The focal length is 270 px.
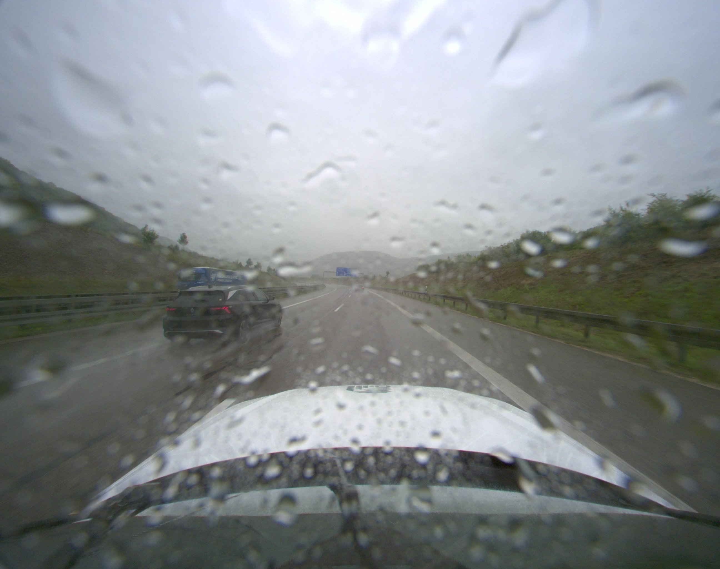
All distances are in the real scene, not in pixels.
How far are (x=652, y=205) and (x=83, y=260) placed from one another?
6199 cm

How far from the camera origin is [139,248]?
2372 inches

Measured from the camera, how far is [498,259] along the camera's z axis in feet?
93.6

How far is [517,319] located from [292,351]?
9.30 m

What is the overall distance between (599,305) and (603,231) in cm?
911

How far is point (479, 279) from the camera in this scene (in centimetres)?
2630

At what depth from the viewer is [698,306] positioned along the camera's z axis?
24.7 ft

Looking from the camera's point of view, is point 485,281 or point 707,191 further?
point 485,281

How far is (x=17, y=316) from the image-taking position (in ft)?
26.2

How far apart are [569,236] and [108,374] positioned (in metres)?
23.9

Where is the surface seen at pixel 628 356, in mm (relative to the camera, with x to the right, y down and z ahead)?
(5234, 1440, 5351)

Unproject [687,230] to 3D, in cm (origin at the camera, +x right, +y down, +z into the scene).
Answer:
(1396, -223, 1168)

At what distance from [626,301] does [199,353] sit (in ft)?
44.0

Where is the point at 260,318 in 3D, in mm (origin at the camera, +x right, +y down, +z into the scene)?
(-3054, 1033, 7879)

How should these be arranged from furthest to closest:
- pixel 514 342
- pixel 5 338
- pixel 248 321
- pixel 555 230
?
pixel 555 230 → pixel 5 338 → pixel 248 321 → pixel 514 342

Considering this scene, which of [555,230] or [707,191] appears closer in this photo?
[707,191]

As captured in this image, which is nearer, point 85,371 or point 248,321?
point 85,371

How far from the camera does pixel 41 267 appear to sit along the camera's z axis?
3196cm

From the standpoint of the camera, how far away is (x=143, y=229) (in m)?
65.8

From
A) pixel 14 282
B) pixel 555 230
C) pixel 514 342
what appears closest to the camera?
pixel 514 342

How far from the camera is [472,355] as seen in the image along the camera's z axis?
5.45 meters

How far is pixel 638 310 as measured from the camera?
29.0ft

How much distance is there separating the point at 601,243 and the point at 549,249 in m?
4.81
